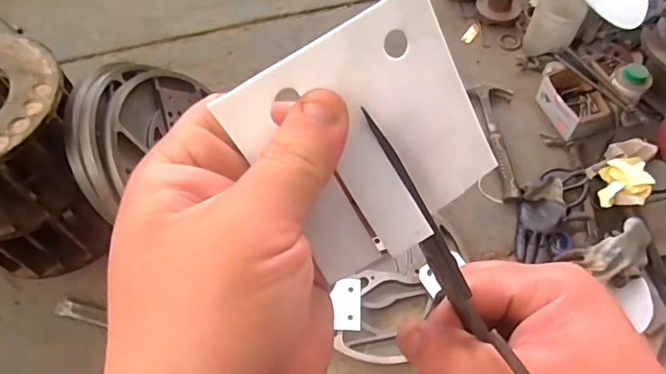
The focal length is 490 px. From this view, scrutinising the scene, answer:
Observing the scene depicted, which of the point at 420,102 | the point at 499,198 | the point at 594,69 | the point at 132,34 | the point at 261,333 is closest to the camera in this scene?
the point at 261,333

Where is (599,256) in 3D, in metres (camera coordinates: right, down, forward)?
(0.532, 0.139, 0.939)

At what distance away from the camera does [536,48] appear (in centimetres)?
127.4

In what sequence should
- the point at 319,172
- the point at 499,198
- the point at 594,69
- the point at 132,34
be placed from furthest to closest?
the point at 132,34 > the point at 594,69 > the point at 499,198 > the point at 319,172

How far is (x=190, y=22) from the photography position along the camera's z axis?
1.322 metres

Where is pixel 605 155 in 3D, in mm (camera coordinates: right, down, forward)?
(642, -75, 1110)

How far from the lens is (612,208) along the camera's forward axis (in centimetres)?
101.0

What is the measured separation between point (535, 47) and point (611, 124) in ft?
1.028

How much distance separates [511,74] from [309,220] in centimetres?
117.4

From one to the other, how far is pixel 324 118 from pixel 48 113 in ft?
2.372

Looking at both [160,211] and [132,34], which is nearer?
[160,211]

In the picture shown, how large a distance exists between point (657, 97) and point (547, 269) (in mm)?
1232

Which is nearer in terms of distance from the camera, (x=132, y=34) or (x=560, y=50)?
(x=560, y=50)

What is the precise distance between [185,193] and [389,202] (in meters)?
0.078

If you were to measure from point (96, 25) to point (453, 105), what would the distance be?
143.9 cm

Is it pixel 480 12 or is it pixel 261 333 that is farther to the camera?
pixel 480 12

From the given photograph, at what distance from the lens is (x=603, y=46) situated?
129.8cm

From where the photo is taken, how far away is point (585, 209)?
0.999m

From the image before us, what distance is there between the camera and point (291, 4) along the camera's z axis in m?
1.356

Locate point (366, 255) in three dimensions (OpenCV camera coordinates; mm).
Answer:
(14, 29, 203)

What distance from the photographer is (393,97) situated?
0.628ft

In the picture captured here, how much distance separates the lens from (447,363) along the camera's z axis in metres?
0.206

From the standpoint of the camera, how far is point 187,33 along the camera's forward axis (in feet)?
4.328
